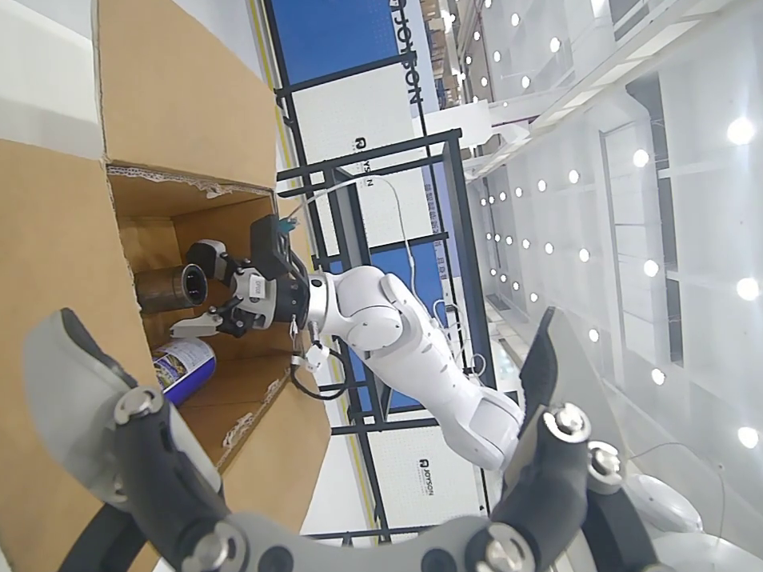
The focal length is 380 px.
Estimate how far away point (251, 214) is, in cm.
51.6
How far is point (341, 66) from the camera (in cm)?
301.2
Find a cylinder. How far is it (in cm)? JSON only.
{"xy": [177, 288], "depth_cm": 42.6}
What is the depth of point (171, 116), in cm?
27.6
